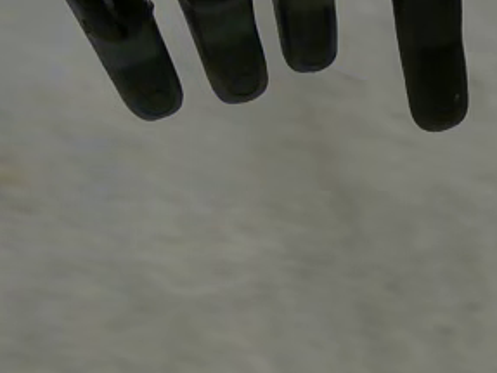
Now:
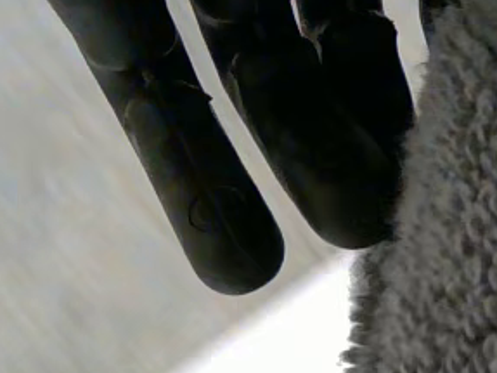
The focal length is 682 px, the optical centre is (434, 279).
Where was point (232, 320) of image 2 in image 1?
out of view
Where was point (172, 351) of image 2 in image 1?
out of view
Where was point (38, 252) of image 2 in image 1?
out of view
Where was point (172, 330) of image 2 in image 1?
out of view
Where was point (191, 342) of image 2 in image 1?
out of view
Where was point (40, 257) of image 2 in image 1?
out of view
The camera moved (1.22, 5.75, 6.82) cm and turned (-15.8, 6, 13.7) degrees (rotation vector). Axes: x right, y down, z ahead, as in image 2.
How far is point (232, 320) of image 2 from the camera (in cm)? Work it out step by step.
Same point in image 1: out of view, so can't triangulate
Depth ≈ 62.6 cm
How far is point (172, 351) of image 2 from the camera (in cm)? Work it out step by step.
Same point in image 1: out of view, so can't triangulate
Depth ≈ 60.4 cm
